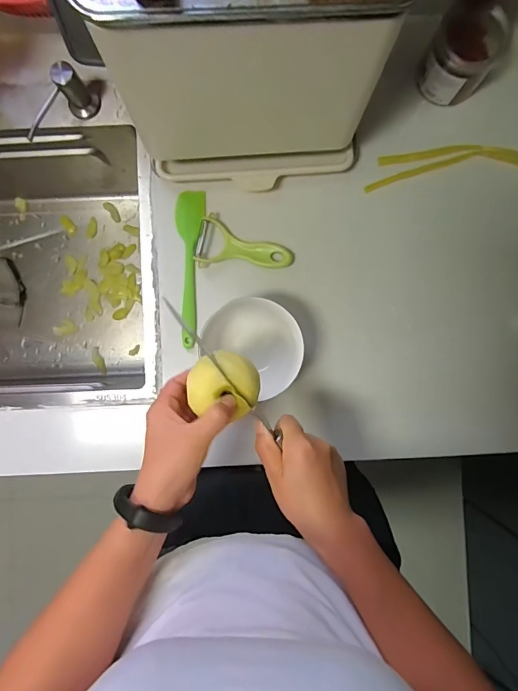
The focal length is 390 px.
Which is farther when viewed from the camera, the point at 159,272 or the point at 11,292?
the point at 11,292

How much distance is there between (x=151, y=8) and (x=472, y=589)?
154.7 cm

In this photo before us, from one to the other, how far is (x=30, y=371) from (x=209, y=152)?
0.534 m

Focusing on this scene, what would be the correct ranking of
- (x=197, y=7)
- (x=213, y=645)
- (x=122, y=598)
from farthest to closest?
(x=122, y=598)
(x=197, y=7)
(x=213, y=645)

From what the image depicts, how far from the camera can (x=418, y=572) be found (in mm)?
1726

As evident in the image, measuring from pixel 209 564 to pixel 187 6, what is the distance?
466 mm

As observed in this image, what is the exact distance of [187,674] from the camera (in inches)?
8.23

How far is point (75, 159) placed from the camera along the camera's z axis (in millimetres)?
690

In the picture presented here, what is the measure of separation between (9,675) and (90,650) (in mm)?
61

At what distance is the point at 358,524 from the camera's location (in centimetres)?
37.2

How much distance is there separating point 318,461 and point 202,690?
20.0 cm

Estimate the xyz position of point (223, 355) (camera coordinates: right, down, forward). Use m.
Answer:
(-0.035, 0.009, 0.376)

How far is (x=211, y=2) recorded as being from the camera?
28.6cm

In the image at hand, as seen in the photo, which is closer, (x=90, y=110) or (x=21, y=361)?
(x=90, y=110)

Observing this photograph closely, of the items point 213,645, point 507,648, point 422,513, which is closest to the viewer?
point 213,645

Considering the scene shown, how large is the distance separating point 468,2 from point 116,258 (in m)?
0.635

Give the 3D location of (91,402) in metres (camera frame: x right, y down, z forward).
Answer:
(-0.228, 0.078, 0.531)

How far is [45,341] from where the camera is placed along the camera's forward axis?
74.3 cm

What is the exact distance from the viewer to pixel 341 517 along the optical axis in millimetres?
363

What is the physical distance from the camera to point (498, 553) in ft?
3.667

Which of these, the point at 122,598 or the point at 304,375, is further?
the point at 304,375

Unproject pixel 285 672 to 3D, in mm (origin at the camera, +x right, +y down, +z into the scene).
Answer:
(15, 178, 213)

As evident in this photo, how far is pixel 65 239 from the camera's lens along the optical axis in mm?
749
